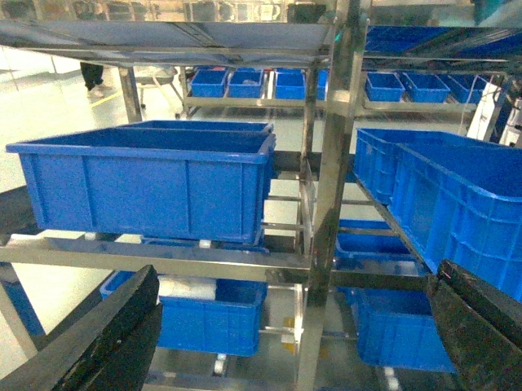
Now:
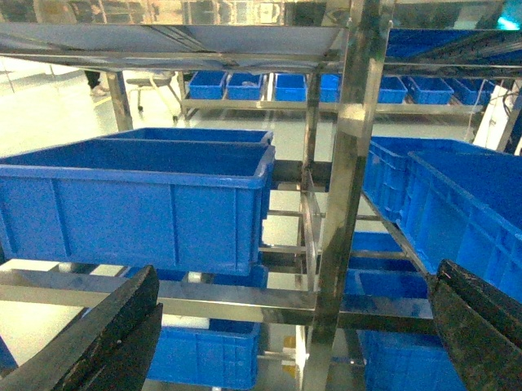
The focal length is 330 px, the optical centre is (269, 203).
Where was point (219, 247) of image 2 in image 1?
[227, 216]
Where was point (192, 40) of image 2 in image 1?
[205, 35]
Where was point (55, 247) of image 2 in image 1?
[82, 218]
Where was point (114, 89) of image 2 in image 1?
[125, 84]
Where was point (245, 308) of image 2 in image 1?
[249, 268]
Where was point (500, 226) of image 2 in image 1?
[463, 190]
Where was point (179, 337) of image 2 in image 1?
[188, 307]
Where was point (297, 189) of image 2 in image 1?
[296, 178]
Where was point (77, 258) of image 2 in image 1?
[102, 228]
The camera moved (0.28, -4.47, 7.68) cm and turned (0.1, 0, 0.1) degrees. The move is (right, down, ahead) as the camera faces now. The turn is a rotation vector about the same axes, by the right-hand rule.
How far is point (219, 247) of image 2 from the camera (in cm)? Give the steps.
In image 1: (227, 216)
Lens distortion: small
Without the rotation = (227, 216) rotated by (-0.1, 0, -0.1) degrees = (227, 217)
Disparity in y = 217 - 247 = -30 px
Pixels from centre = 217 - 203 = 14 px
Depth = (focal length · move down - pixels from centre · move ahead) / disparity = (330 · (-4.47) - 14 · 7.68) / (-30) = (-1475.1 - 107.52) / (-30) = -1582.62 / (-30) = 52.8 cm
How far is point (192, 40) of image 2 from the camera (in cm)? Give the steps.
In image 1: (205, 35)
Lens distortion: small
Without the rotation = (205, 35) rotated by (-0.1, 0, -0.1) degrees = (205, 36)
Disparity in x = 205 - 192 = 13 px
Pixels from centre = 205 - 269 = -64 px
Depth = (focal length · move right - pixels from centre · move ahead) / disparity = (330 · 0.28 - (-64) · 7.68) / 13 = (92.4 - (-491.52)) / 13 = 583.92 / 13 = 44.9 cm
